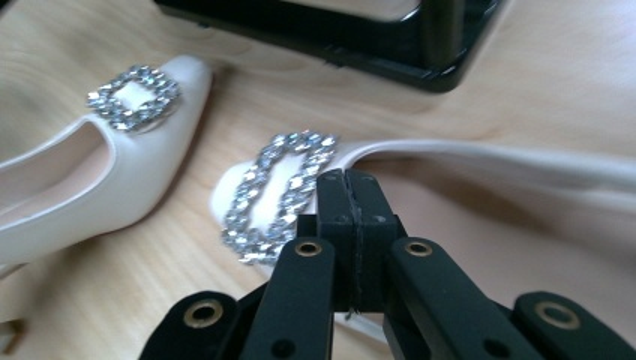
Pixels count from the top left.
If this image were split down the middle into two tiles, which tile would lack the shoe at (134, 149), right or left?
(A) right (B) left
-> A
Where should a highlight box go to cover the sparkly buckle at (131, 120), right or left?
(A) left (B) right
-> A
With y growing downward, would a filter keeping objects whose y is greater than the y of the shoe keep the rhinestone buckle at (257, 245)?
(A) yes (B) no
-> A
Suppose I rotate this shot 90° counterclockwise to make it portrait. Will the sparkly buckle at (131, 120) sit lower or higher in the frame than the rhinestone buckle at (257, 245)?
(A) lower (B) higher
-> A
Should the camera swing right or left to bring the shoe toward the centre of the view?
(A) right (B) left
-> B
